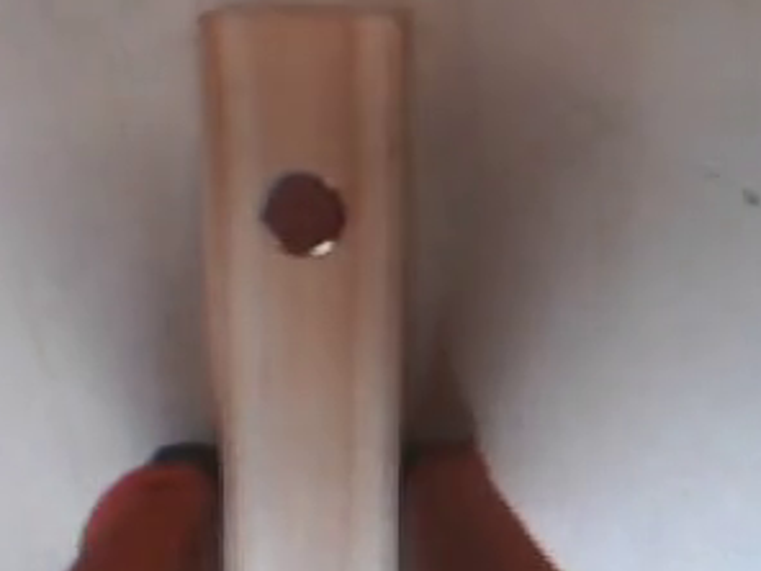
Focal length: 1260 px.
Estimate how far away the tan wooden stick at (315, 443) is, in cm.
11.7
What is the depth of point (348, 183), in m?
0.109
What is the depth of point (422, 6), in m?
0.113
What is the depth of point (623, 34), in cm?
11.1
